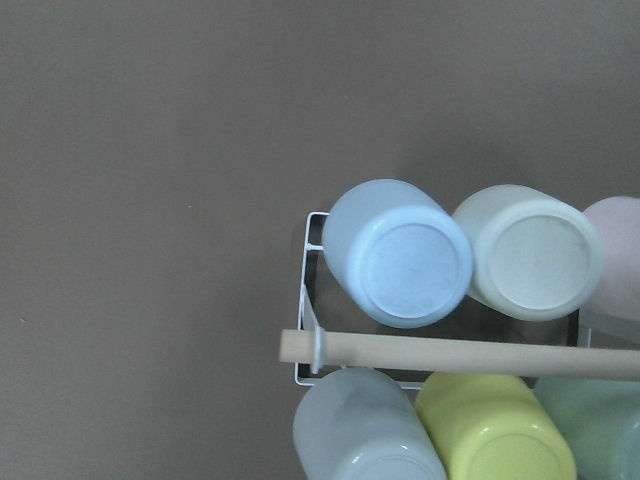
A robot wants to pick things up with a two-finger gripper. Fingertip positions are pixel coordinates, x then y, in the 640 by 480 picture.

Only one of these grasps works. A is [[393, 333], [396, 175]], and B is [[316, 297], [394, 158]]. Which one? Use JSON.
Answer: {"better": "A", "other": "slips"}

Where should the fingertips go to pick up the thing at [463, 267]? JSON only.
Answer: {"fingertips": [[389, 332], [457, 189]]}

